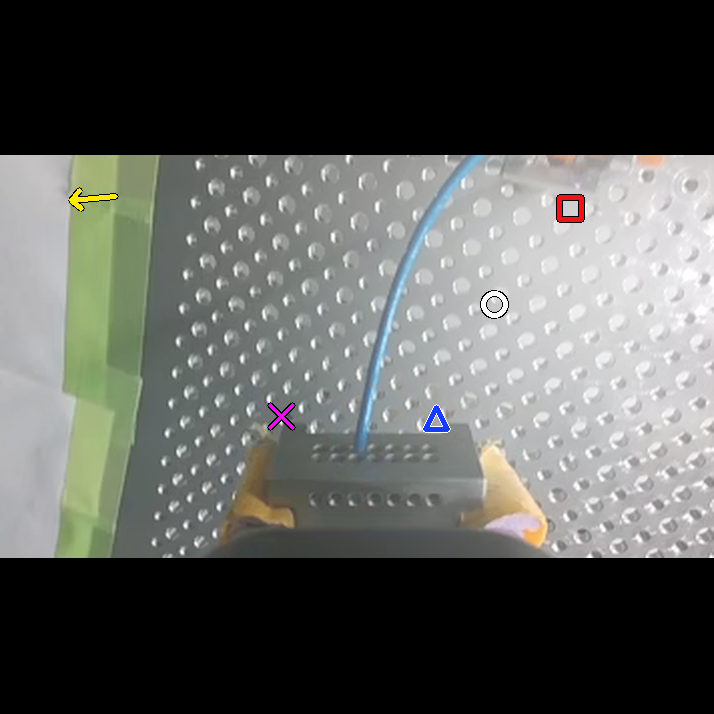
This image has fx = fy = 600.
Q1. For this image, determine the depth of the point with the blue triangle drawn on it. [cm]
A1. around 33.6 cm

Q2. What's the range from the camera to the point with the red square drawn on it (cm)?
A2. around 29.7 cm

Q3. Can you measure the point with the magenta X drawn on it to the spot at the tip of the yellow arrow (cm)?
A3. around 17.0 cm

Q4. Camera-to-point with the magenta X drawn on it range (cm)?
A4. around 35.6 cm

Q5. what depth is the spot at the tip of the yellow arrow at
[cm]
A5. around 35.0 cm

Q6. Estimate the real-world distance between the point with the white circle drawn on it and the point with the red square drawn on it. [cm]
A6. around 5.8 cm

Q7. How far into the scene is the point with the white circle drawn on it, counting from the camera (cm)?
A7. around 31.5 cm

